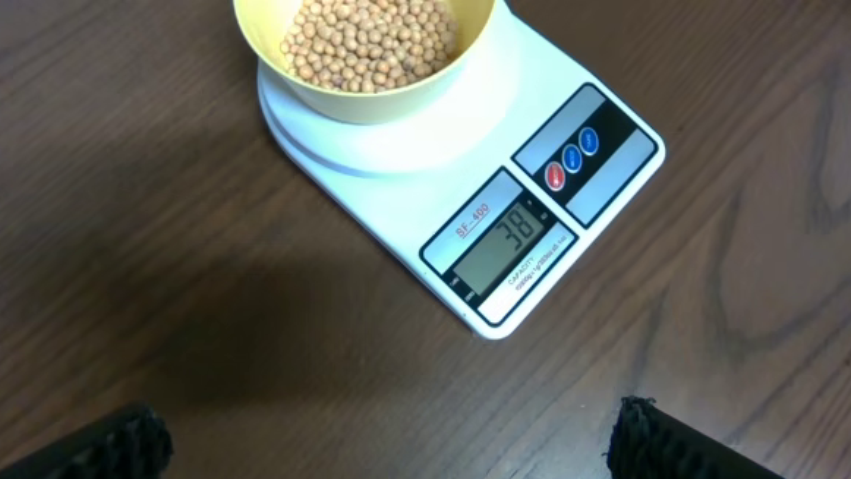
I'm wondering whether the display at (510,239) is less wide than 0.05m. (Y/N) Y
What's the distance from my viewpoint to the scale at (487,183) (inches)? 9.9in
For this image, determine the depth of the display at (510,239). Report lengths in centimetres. 24.6cm
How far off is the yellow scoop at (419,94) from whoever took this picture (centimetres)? 20.5cm
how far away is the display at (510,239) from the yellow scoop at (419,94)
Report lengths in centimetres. 8.8cm
